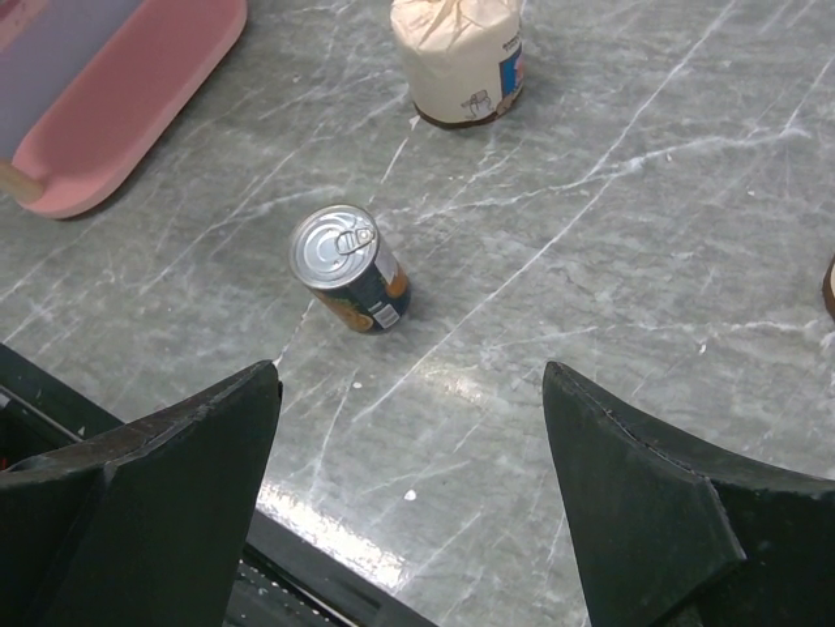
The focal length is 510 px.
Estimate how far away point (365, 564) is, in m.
0.41
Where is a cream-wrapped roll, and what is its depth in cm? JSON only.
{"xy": [459, 45], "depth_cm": 44.1}
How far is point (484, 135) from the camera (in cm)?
53.2
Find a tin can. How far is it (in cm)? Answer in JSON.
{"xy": [343, 261], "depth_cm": 38.7}
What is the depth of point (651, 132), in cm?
49.0
